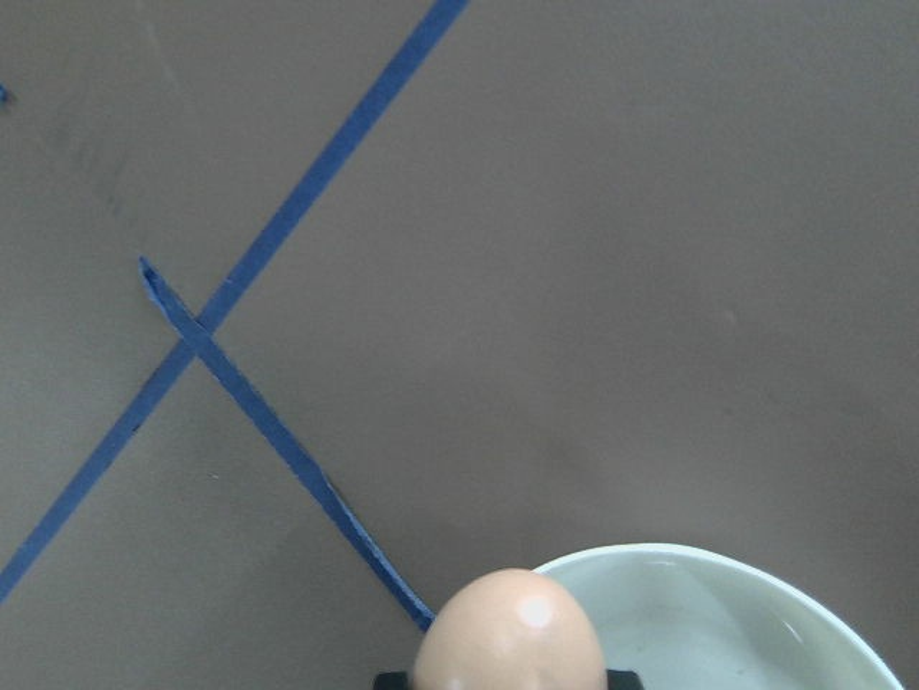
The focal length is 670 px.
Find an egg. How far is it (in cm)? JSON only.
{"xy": [511, 631], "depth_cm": 14.8}
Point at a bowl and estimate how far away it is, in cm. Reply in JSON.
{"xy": [687, 617], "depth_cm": 20.2}
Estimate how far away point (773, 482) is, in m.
0.197
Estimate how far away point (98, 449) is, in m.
0.285
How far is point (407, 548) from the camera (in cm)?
23.7
